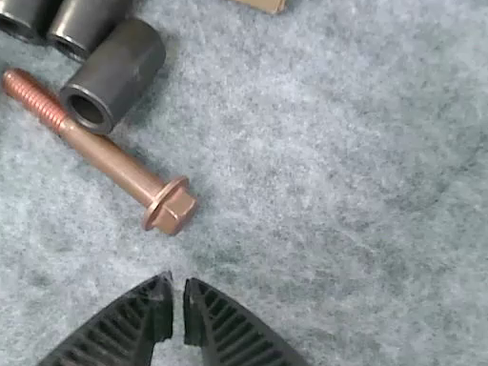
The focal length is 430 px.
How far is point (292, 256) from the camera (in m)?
0.14
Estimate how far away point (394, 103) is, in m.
0.15
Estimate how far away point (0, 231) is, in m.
0.14
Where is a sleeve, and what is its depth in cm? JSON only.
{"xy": [111, 74], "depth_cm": 12.4}
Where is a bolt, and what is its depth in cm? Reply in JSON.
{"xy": [105, 161], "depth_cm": 13.2}
